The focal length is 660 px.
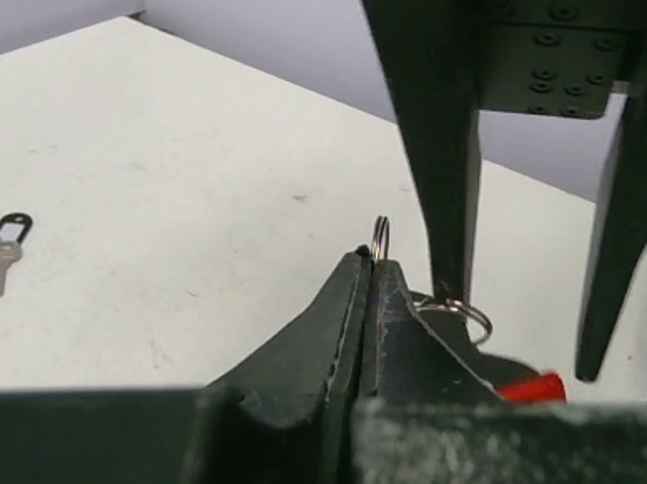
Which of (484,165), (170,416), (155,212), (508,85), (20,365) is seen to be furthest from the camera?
(484,165)

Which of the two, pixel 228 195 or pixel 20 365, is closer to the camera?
pixel 20 365

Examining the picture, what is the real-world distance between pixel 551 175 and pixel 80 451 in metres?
0.709

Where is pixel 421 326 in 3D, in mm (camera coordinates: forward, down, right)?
(102, 13, 15)

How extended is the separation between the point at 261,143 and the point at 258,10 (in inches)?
9.23

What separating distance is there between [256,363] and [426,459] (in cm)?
6.0

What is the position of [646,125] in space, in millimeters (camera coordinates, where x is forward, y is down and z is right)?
(132, -25, 69)

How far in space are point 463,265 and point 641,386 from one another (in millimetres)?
356

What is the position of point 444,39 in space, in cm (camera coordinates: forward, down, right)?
(13.4, -4.3, 2.6)

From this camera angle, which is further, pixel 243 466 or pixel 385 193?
pixel 385 193

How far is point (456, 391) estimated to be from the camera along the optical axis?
7.6 centimetres

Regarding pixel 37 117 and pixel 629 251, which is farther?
pixel 37 117

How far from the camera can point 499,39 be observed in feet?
0.529

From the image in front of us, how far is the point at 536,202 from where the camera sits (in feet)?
2.031

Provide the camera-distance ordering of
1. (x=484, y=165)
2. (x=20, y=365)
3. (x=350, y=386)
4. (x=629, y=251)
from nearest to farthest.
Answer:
(x=350, y=386) → (x=629, y=251) → (x=20, y=365) → (x=484, y=165)

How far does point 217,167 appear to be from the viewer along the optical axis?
60.1 centimetres

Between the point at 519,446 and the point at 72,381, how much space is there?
0.417 meters

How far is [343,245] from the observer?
0.537 meters

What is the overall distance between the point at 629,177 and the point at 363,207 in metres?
0.441

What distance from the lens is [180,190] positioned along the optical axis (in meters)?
0.568

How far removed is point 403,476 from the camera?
0.032 metres

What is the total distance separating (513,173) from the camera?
2.153 feet

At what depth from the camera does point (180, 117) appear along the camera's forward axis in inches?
26.03
